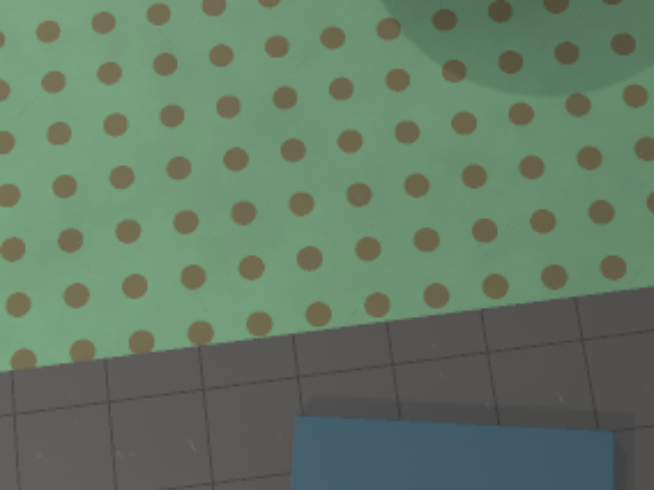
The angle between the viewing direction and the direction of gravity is 19 degrees.
